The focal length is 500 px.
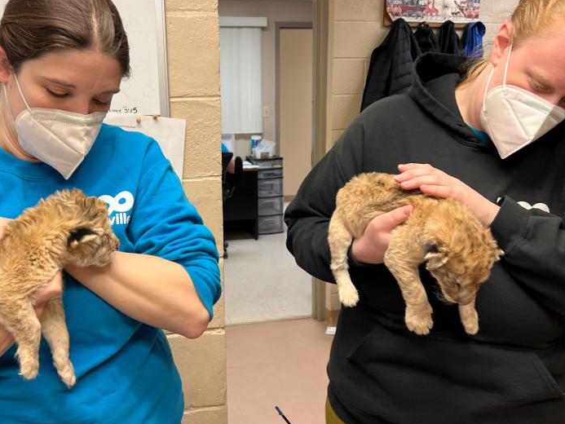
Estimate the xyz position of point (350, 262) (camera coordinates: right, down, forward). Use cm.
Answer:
(16, 12, 118)

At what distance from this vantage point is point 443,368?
111 centimetres

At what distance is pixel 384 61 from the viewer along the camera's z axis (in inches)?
150

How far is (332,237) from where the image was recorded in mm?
1175

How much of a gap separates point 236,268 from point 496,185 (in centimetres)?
458

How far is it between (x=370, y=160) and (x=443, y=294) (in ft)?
1.20

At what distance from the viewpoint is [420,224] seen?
101cm

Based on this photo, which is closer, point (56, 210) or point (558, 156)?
point (56, 210)

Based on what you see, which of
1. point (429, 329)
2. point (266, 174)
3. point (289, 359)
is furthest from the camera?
point (266, 174)

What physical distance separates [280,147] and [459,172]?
22.3 feet

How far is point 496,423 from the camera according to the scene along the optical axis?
1088 millimetres

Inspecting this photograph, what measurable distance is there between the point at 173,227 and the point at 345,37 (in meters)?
3.24

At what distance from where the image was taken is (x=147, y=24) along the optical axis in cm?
164

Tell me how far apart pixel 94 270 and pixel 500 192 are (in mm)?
864

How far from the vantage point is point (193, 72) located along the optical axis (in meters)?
1.72

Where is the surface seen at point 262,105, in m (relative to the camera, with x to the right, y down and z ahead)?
(-0.31, -1.64, 7.73)

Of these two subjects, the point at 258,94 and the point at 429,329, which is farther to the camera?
the point at 258,94

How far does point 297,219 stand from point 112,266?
1.93ft

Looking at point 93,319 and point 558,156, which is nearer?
point 93,319

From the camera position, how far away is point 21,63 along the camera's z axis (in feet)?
2.90

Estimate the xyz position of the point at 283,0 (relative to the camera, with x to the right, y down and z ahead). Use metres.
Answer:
(0.01, -3.15, 7.43)

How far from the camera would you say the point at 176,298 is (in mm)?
921

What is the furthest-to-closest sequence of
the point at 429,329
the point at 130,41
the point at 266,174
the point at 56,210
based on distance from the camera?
the point at 266,174, the point at 130,41, the point at 429,329, the point at 56,210
